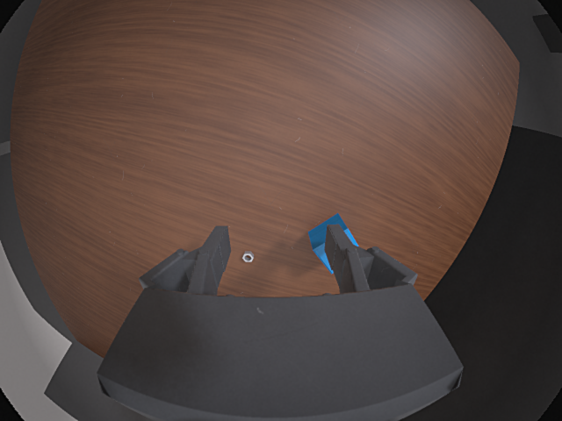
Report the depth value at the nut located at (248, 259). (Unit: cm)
19.9 cm from the camera.
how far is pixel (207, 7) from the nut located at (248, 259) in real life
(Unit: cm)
Just about 24.2 cm.
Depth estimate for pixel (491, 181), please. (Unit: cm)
Depth: 16.9 cm.
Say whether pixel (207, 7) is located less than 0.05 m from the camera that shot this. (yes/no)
no
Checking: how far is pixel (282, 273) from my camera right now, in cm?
Maybe 21.0 cm.
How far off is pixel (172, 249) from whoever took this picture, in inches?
About 7.8 in from the camera.
